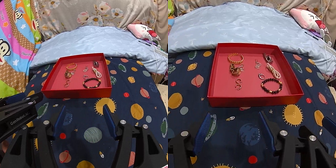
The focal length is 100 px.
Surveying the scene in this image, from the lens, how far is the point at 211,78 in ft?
0.830

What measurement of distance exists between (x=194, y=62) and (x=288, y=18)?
1046 mm

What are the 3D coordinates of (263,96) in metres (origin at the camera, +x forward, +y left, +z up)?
(0.231, -0.025, -0.028)

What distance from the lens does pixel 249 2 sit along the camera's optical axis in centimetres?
87.8

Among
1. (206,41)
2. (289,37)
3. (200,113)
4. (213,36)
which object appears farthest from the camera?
(289,37)

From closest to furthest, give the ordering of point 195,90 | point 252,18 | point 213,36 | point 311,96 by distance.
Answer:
1. point 195,90
2. point 311,96
3. point 213,36
4. point 252,18

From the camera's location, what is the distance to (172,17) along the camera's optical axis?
20.17 inches

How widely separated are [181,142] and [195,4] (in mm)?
1248

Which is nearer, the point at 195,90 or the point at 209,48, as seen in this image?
the point at 195,90

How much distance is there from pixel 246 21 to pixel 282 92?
550 millimetres

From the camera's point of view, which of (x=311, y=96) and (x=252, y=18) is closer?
(x=311, y=96)

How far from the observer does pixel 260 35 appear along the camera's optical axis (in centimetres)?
47.7

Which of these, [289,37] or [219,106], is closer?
[219,106]

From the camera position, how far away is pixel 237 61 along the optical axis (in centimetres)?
37.4

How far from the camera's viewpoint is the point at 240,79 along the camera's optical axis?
0.317 meters

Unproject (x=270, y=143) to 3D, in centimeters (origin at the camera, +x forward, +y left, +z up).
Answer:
(7.5, -1.7, -4.8)

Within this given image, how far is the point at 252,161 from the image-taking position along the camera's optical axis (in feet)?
0.592

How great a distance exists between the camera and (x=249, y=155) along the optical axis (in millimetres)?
189

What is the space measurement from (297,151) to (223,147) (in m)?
0.179

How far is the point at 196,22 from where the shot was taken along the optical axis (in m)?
0.519

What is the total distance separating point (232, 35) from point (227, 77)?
0.755 feet

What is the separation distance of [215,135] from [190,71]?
9.35 inches

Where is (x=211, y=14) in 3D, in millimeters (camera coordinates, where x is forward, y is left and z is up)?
(675, 304, 590)
